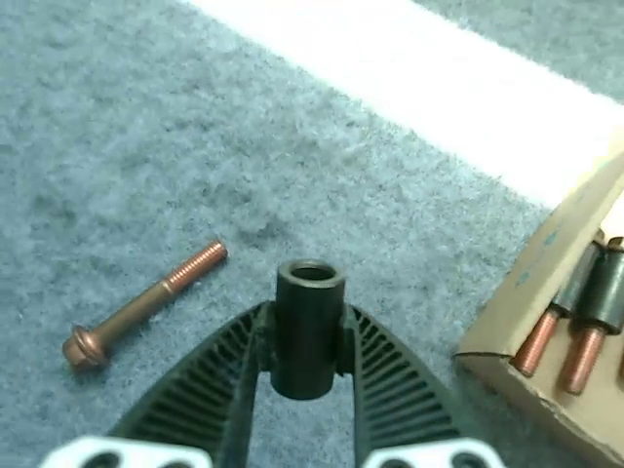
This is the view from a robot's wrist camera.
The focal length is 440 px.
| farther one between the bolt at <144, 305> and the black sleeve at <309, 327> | bolt |
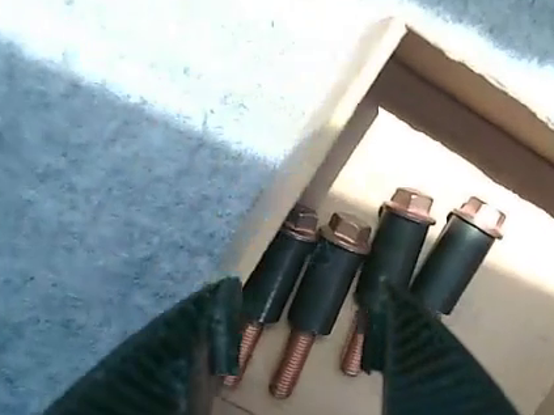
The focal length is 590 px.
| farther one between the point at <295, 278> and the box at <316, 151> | point at <295, 278> |
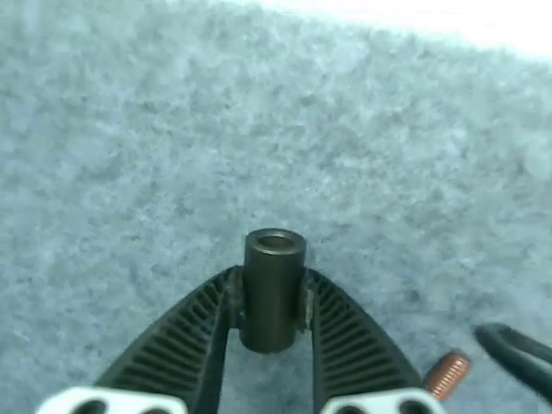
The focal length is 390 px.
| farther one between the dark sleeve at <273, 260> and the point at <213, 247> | point at <213, 247> |
